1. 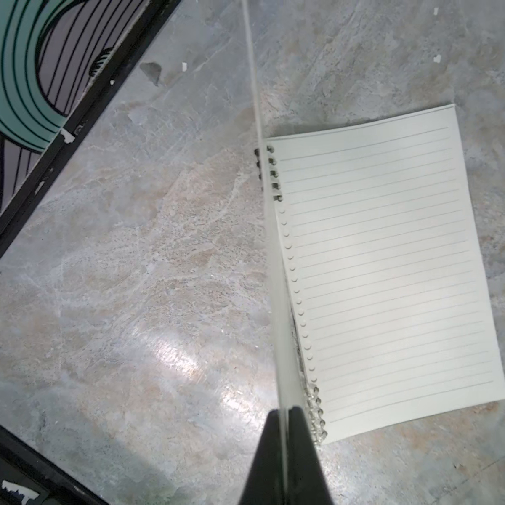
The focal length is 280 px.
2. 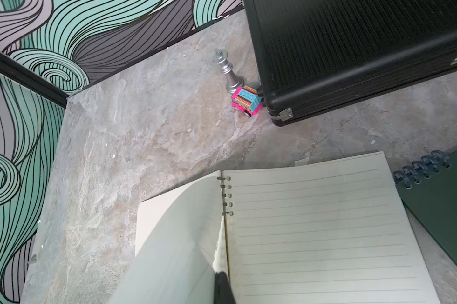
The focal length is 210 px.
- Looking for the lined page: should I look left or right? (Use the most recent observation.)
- Right.
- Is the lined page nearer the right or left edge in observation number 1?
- Right.
